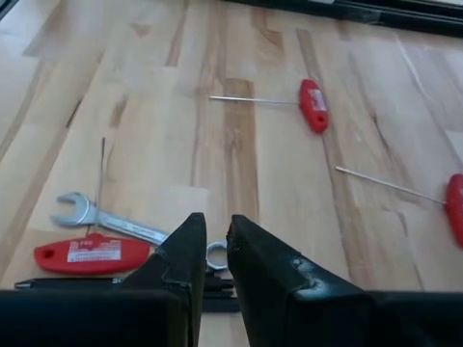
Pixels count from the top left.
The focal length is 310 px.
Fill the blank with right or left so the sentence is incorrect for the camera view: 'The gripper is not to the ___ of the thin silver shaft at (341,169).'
left

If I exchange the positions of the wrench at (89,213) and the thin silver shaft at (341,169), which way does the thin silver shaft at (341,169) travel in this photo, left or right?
left

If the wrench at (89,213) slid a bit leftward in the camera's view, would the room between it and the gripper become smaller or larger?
larger

